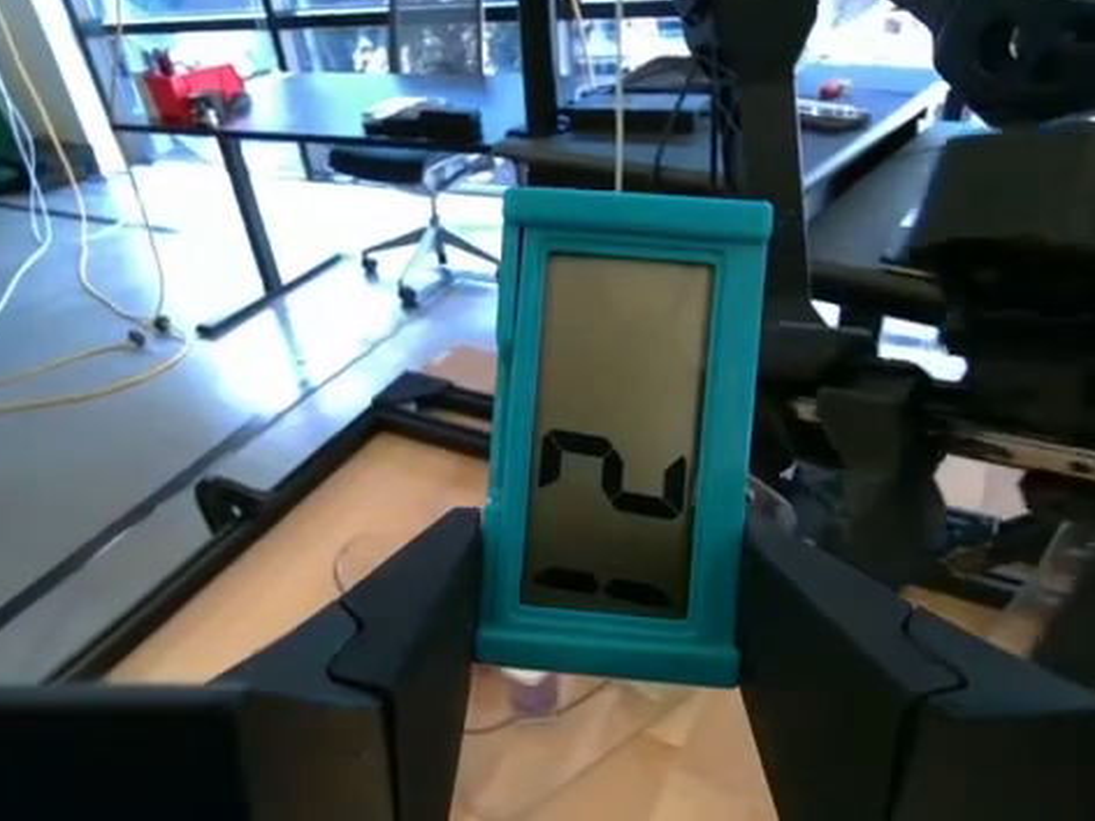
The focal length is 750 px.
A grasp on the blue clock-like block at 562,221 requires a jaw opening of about 3 centimetres.
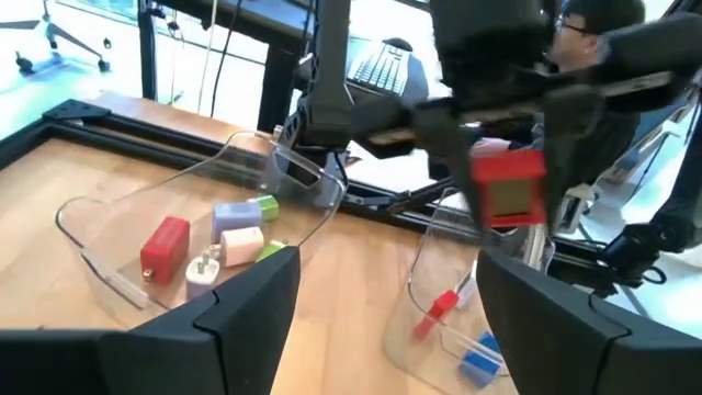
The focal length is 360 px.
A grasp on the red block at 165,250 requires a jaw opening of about 4 centimetres.
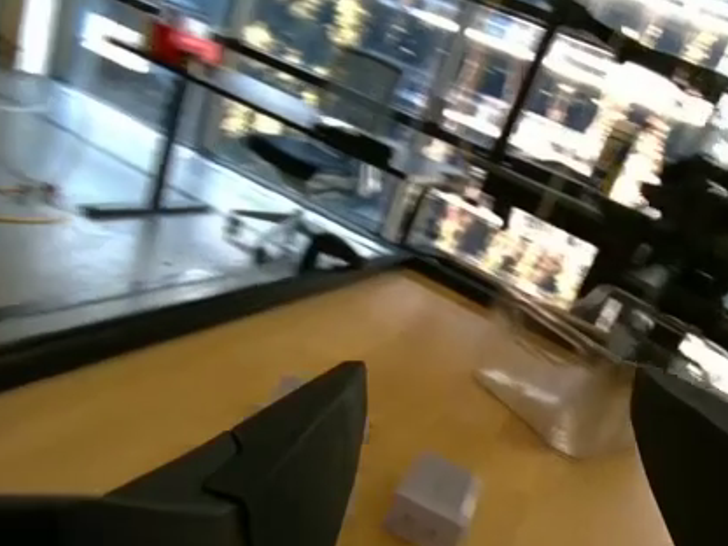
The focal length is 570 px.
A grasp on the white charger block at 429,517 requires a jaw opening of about 5 centimetres.
